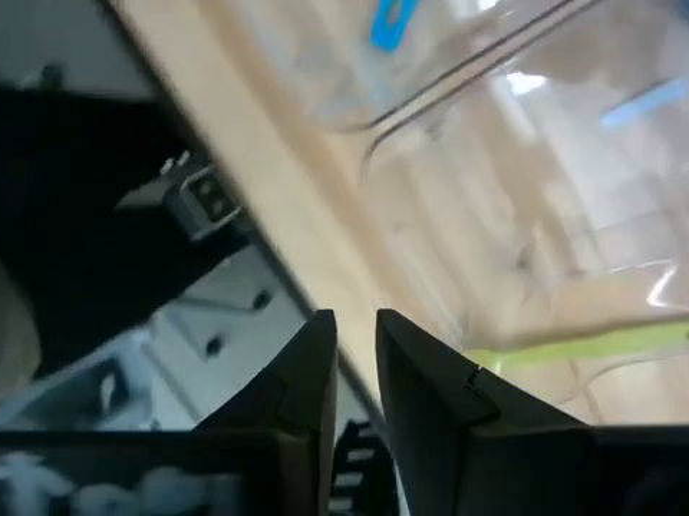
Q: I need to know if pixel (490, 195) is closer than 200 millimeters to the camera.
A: No
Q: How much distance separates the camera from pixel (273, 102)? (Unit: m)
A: Approximately 0.347 meters.
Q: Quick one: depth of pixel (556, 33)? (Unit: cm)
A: Its depth is about 25.9 centimeters.
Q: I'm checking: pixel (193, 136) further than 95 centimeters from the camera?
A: No
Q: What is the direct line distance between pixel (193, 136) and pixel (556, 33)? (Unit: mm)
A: 273 millimeters
